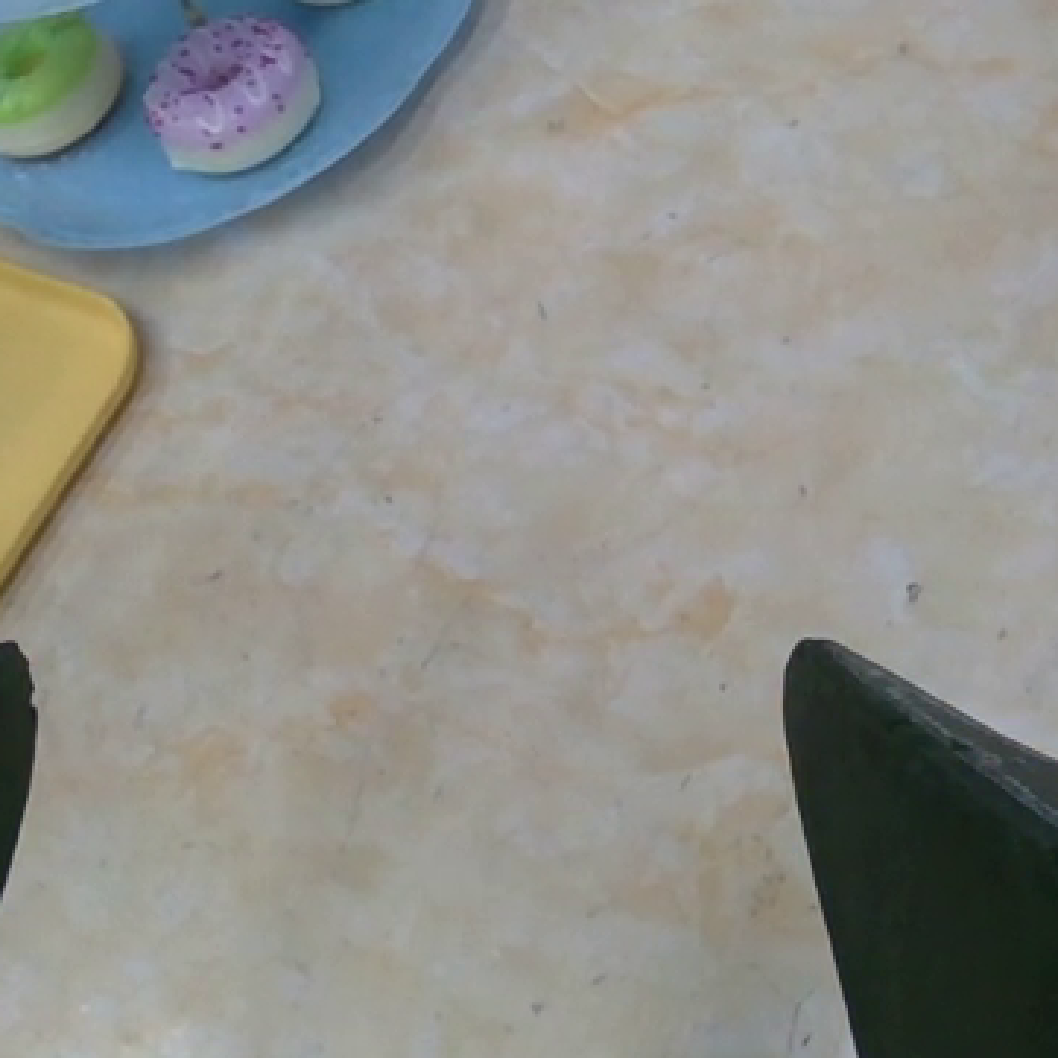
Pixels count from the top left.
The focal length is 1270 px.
Is the purple donut narrow enough to fit between fingers that open to 30 millimeters? (Y/N)

N

Move the purple donut, not the camera: which way, horizontally, gets it centred in the image?

right

